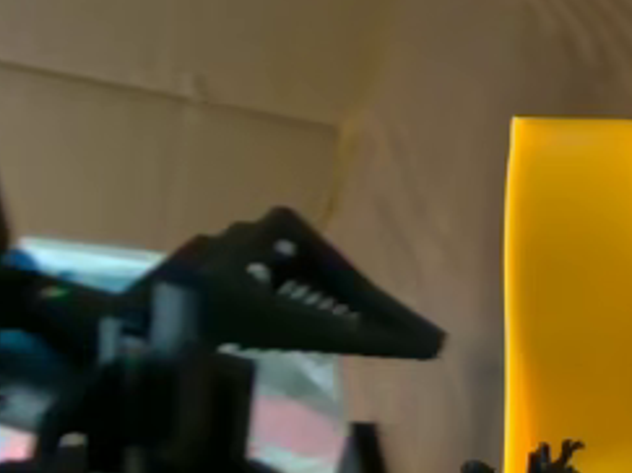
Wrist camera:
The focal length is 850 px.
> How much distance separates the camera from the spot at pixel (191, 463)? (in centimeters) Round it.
Somewhere near 32 centimeters.
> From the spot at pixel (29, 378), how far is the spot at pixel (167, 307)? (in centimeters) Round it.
Estimated: 7 centimeters.
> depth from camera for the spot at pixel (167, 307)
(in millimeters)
Around 275 millimeters.
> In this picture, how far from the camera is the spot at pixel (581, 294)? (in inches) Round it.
Estimated at 4 inches.
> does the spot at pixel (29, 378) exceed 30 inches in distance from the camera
no
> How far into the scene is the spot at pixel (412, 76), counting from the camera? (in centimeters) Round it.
79 centimeters from the camera.
